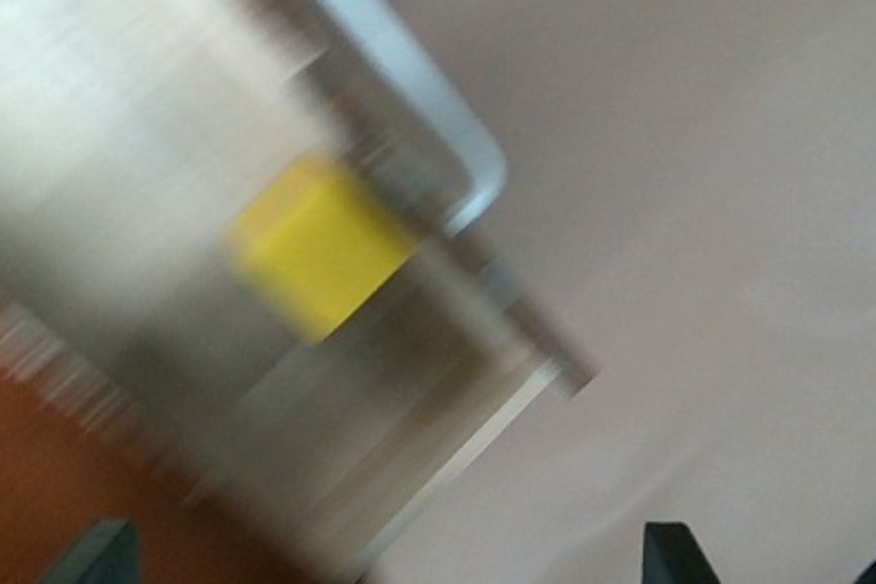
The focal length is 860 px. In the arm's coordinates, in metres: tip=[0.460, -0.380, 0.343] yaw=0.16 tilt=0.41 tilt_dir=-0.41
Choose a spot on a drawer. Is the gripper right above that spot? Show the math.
Drawer: pixel (63, 198)
Spot straight below the gripper: (239, 226)
Error right in the image: about -0.070 m
Error up in the image: about 0.015 m
Image right, in the arm's axes = (cos(yaw), sin(yaw)) = (cos(0.16), sin(0.16)) = (0.987, 0.159)
Image up, in the arm's axes = (-sin(yaw), cos(yaw)) = (-0.159, 0.987)
Move = error right * image right + error up * image up = -0.070 * (0.987, 0.159) + 0.015 * (-0.159, 0.987) = (-0.071, 0.004) m
Goal = tip + move = (0.460, -0.380) + (-0.071, 0.004) = (0.389, -0.376) m
Length of the move = sqrt((-0.071)^2 + 0.004^2) = 0.071 m
Lined up (within 0.02 m)? 0.071 >= 0.02, so no
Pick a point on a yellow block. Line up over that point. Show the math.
Yellow block: pixel (313, 247)
Spot straight below the gripper: (239, 226)
Error right in the image: about 0.026 m
Error up in the image: about -0.005 m
Image right, in the arm's axes = (cos(yaw), sin(yaw)) = (cos(0.16), sin(0.16)) = (0.987, 0.159)
Image up, in the arm's axes = (-sin(yaw), cos(yaw)) = (-0.159, 0.987)
Move = error right * image right + error up * image up = 0.026 * (0.987, 0.159) + (-0.005) * (-0.159, 0.987) = (0.026, -0.001) m
Goal = tip + move = (0.460, -0.380) + (0.026, -0.001) = (0.486, -0.381) m
Length of the move = sqrt(0.026^2 + (-0.001)^2) = 0.026 m
Already lined up (within 0.02 m)? 0.026 >= 0.02, so no
